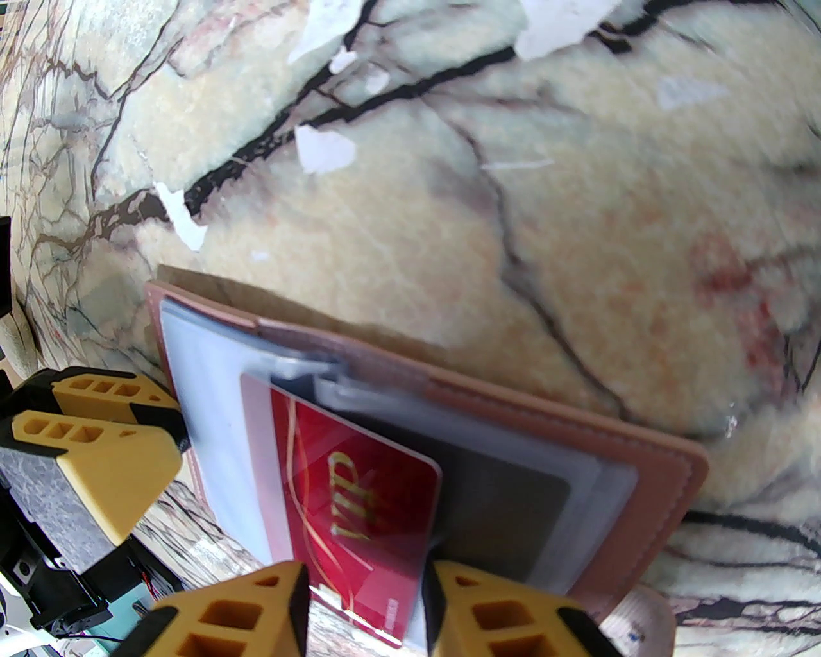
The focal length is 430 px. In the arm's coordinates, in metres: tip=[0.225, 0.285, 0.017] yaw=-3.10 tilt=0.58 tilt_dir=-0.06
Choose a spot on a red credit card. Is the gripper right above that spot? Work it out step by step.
Red credit card: pixel (360, 487)
Where the gripper would land: (384, 539)
Error right in the picture ≈ -0.006 m
Error up in the picture ≈ 0.013 m
Picture right, in the arm's axes = (cos(yaw), sin(yaw)) = (cos(-3.10), sin(-3.10)) = (-0.999, -0.042)
Picture up, in the arm's axes = (-sin(yaw), cos(yaw)) = (0.042, -0.999)
Move = error right × picture right + error up × picture up = -0.006 × (-0.999, -0.042) + 0.013 × (0.042, -0.999) = (0.007, -0.013) m
Goal = tip + move = (0.225, 0.285) + (0.007, -0.013) = (0.232, 0.272) m
Length of the move = √(0.007² + (-0.013)²) = 0.015 m
Lined up (within 0.02 m)? 0.015 < 0.02, so yes
